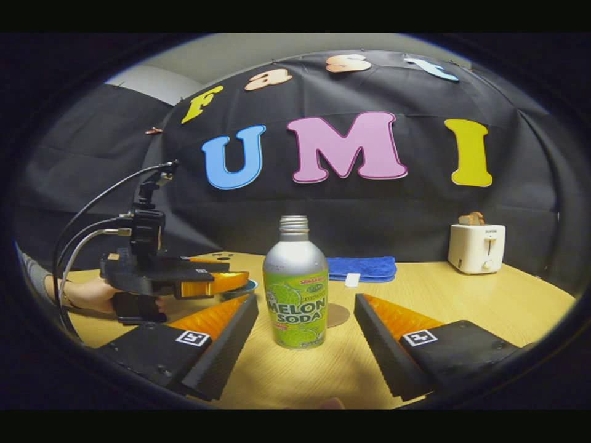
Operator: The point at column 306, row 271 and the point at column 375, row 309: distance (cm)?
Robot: 7.6
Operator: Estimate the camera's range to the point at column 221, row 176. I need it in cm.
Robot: 66.2
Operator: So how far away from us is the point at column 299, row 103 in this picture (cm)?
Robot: 52.4
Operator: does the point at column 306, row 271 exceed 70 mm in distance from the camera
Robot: Yes
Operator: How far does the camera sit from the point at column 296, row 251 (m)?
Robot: 0.174
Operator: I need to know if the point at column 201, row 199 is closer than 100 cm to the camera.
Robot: Yes
